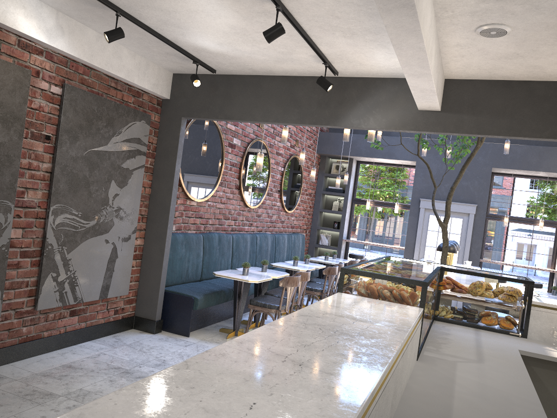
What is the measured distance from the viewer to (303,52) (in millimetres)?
4256

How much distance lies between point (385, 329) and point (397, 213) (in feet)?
30.1

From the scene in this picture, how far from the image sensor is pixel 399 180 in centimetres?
1118

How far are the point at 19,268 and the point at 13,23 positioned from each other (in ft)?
6.46

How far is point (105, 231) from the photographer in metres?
4.95

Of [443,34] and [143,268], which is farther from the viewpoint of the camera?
[143,268]

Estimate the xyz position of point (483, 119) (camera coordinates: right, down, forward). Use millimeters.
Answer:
(1845, -845, 4333)

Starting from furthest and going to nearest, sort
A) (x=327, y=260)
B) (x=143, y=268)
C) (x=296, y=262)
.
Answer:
1. (x=327, y=260)
2. (x=296, y=262)
3. (x=143, y=268)

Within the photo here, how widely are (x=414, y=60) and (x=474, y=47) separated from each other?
0.75 metres

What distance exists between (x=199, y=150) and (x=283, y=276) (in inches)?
79.2

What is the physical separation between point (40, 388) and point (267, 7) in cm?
331

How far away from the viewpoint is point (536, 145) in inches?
400

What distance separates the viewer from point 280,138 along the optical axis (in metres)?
9.05

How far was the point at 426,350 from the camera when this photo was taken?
2992mm

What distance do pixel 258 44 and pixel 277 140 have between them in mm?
4705

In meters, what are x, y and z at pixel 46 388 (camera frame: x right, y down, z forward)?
(-1.78, 1.35, 3.71)

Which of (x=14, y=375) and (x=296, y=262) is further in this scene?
(x=296, y=262)

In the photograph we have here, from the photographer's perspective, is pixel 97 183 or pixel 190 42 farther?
pixel 97 183

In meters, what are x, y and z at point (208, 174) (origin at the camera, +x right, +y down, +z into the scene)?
(-0.98, -0.55, 6.74)

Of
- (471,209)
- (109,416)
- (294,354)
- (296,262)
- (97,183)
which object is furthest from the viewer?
(471,209)

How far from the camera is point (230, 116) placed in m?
5.28

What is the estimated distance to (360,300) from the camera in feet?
8.97

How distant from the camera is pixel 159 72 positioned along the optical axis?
211 inches
